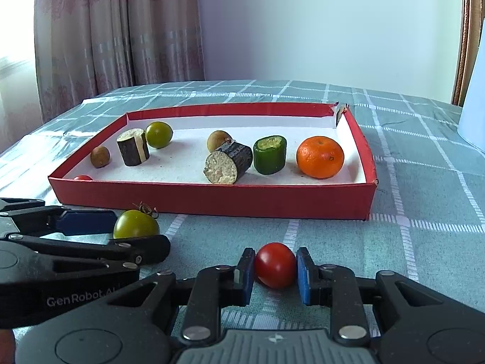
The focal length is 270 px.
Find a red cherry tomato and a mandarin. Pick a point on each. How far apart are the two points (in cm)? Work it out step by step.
Red cherry tomato: pixel (275, 270), depth ≈ 13.0 cm
Mandarin: pixel (320, 157), depth ≈ 23.7 cm
Gap across the image ≈ 8.1 cm
Depth gap = 23.7 - 13.0 = 10.7 cm
Straight-line distance = sqrt(gap across the image^2 + depth gap^2) = sqrt(8.1^2 + 10.7^2) = 13.4 cm
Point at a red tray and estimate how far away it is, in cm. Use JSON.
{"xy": [214, 200], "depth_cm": 19.9}
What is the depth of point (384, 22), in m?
0.81
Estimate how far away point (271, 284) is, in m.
0.13
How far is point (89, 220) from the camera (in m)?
0.16
